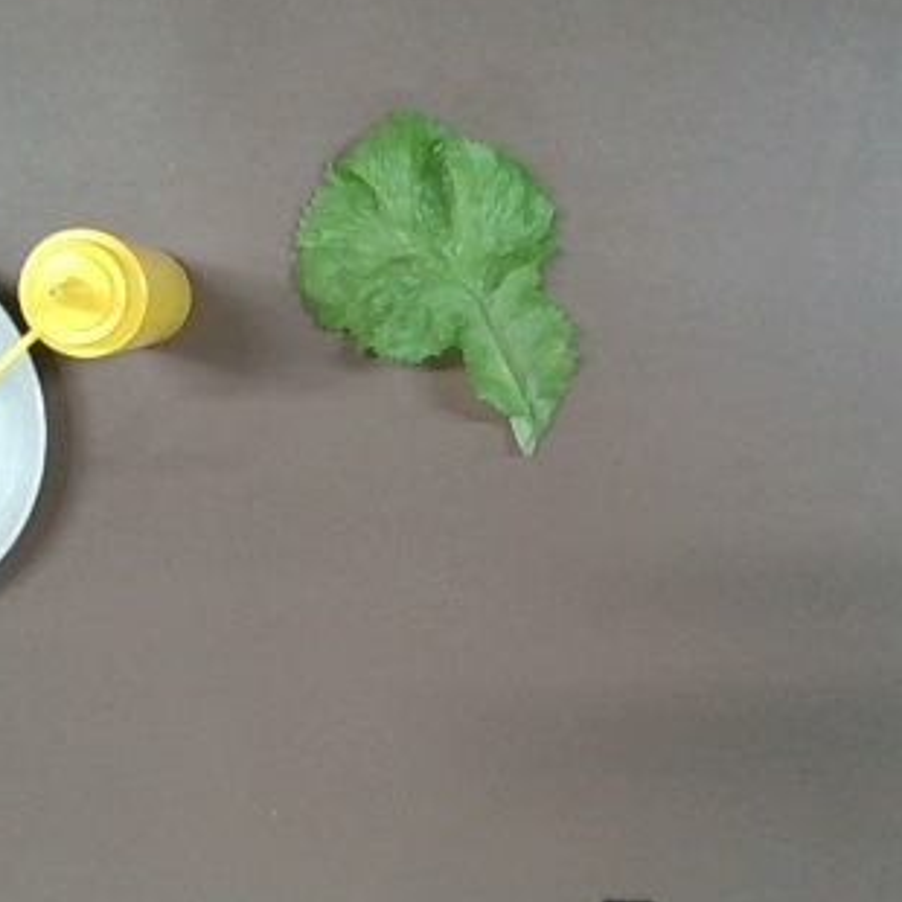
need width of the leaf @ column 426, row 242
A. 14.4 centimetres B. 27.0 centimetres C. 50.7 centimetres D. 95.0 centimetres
A
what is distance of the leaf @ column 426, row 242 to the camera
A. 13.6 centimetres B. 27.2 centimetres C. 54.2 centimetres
C
